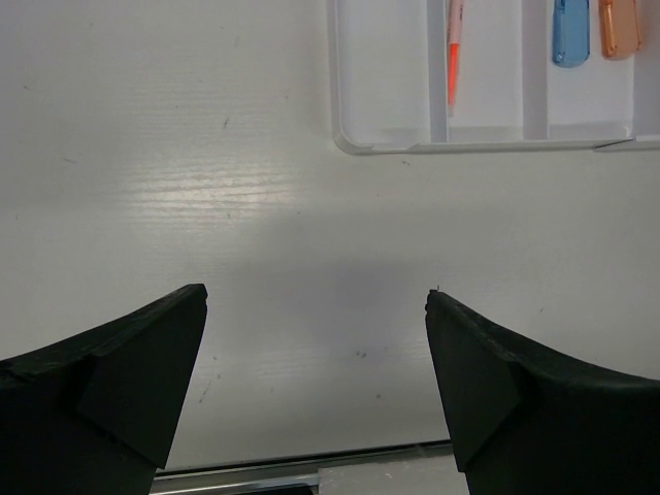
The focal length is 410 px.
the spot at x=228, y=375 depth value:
322 millimetres
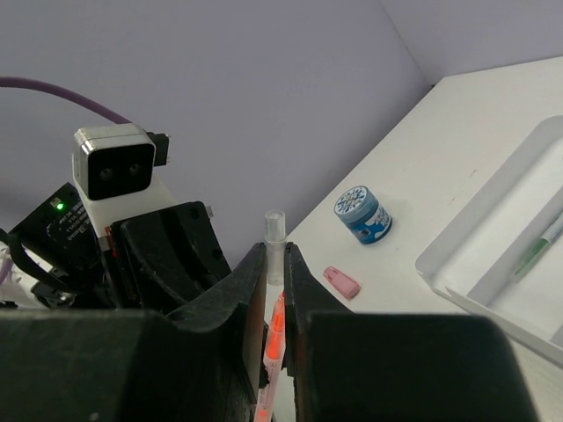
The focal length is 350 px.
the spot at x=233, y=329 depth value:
63 millimetres
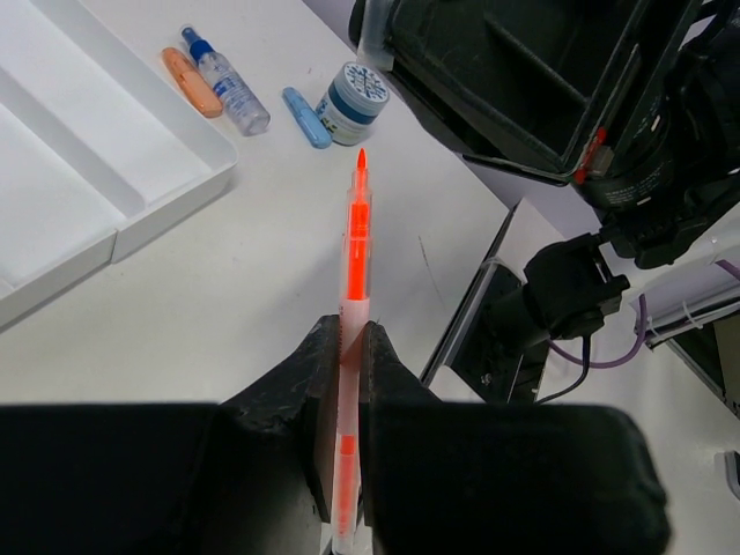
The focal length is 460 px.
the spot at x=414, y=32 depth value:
115 millimetres
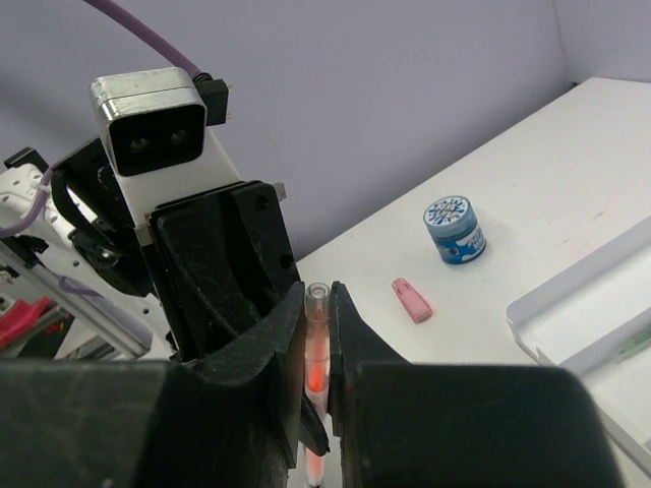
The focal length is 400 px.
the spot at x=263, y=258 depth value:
194 millimetres
